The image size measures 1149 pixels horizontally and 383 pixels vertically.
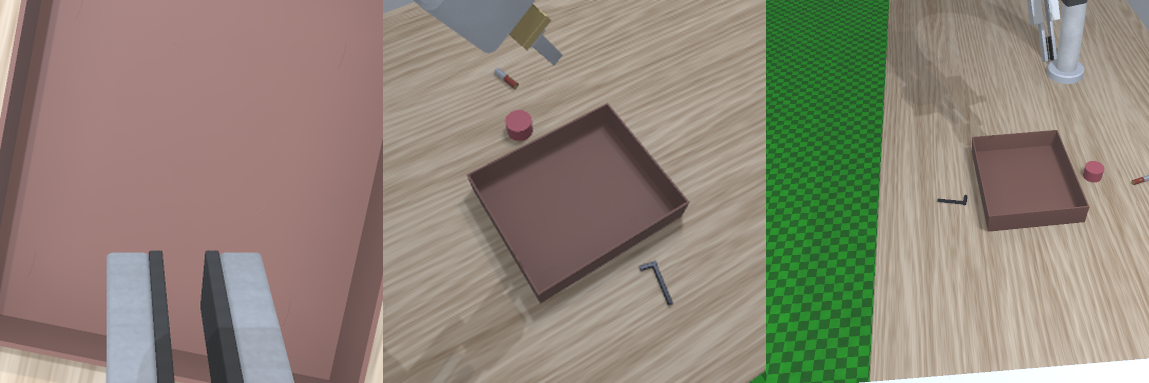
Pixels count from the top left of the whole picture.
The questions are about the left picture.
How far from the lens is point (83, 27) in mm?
351

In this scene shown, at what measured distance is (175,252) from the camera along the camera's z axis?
364 millimetres

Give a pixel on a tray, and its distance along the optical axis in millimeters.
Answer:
(212, 130), 360 millimeters

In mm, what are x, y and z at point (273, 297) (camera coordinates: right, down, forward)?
(40, 52, 370)

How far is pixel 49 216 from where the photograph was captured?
358 millimetres

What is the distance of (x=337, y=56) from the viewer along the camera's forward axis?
36.1cm

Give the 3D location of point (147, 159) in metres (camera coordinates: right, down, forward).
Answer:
(-0.021, -0.015, 0.359)

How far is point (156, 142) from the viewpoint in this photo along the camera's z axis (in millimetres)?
358

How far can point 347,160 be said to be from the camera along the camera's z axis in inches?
14.40

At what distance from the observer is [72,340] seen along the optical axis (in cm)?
34.6

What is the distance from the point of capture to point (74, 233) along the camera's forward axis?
0.36 meters
